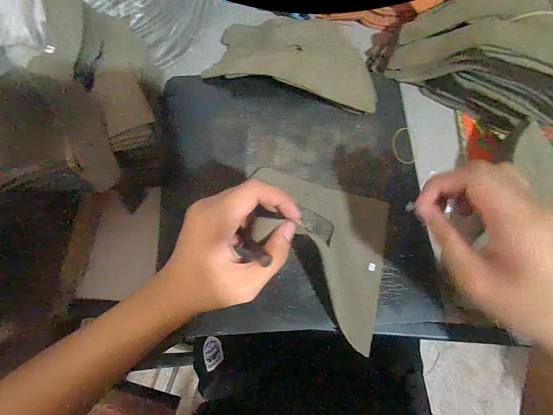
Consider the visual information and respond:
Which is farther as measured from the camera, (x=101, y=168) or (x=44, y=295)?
(x=101, y=168)

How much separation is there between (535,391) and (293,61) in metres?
0.430

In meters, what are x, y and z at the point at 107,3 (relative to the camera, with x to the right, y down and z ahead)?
(-0.183, -0.220, 0.275)

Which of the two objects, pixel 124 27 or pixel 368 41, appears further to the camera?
pixel 368 41

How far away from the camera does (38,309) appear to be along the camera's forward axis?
0.810ft

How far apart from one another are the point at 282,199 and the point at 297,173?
101 millimetres

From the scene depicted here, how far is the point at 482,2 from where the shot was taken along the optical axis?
296 millimetres

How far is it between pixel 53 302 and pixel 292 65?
36.8 centimetres

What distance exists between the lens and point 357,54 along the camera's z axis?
310 mm

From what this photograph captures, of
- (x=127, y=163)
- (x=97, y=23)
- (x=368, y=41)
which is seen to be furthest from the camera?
(x=368, y=41)

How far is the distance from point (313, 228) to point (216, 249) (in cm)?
12.4

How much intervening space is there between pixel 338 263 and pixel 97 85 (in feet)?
0.965

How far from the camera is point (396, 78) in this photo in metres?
0.332

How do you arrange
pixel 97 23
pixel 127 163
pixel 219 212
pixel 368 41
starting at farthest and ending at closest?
pixel 368 41
pixel 97 23
pixel 127 163
pixel 219 212

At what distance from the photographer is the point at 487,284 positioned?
17.3 cm

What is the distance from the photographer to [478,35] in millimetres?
290

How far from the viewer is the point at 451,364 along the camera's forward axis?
0.975 metres

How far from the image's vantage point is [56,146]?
0.248m

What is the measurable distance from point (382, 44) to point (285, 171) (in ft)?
0.807

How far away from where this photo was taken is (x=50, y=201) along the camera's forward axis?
10.07 inches

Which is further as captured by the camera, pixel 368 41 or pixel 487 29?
pixel 368 41

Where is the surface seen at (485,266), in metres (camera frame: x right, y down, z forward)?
(0.142, 0.040, 0.173)

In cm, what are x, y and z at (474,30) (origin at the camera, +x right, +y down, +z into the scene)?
(22.6, -20.2, 29.1)
